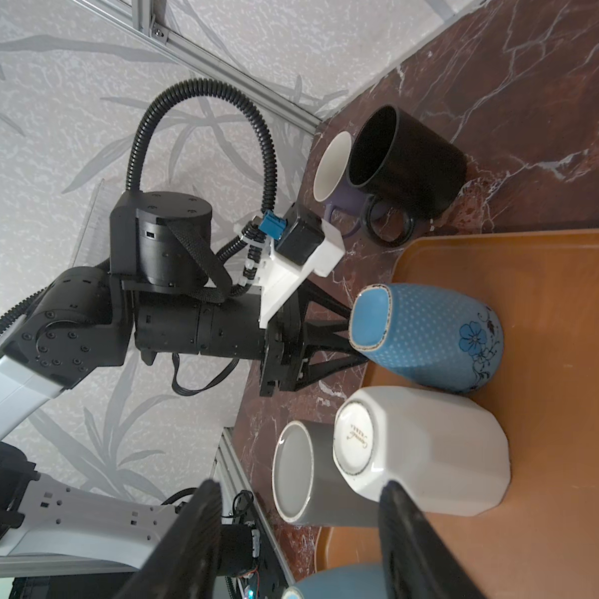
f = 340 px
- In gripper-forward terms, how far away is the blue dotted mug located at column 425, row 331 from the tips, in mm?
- Still 147 mm.
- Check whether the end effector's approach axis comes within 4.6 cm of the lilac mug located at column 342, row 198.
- no
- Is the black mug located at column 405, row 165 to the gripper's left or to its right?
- Hmm, right.
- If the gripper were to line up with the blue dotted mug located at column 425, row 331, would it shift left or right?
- Should be right.
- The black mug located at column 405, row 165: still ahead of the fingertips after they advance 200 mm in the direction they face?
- yes
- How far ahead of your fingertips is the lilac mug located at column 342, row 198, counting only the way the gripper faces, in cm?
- About 38.0 cm.
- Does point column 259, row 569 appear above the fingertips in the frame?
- No.
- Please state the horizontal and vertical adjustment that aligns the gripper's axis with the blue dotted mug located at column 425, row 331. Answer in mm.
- Move the gripper 98 mm to the right and 41 mm down.
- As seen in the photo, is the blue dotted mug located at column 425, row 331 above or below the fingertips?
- In the photo, the blue dotted mug located at column 425, row 331 is above the fingertips.
